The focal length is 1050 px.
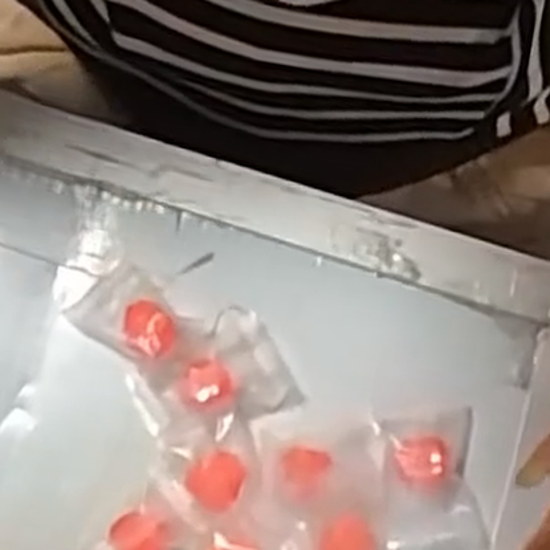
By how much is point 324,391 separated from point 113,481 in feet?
0.29

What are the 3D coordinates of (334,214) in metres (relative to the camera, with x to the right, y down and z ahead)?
(0.024, -0.024, 0.417)

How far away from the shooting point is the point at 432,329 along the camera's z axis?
1.334ft

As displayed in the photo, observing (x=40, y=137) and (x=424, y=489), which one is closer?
(x=424, y=489)

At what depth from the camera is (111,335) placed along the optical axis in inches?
15.68

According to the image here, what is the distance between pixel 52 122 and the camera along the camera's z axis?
0.42 metres

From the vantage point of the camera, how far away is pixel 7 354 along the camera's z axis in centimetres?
40.4

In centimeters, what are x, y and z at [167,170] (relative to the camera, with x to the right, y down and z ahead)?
(-4.3, -4.2, 42.0)

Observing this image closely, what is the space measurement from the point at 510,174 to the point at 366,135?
0.312ft

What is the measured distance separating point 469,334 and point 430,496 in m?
0.07

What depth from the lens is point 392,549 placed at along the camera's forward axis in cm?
38.2

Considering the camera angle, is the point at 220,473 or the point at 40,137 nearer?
the point at 220,473

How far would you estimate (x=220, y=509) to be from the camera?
377mm

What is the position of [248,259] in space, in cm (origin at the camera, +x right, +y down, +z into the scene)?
(-1.0, -0.6, 41.3)

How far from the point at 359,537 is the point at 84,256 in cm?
15.1

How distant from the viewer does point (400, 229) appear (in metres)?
0.41

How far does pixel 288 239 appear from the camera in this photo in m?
0.41

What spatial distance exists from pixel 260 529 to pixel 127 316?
0.09 metres

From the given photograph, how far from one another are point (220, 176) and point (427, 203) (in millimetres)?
145

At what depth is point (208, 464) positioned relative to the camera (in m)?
0.38
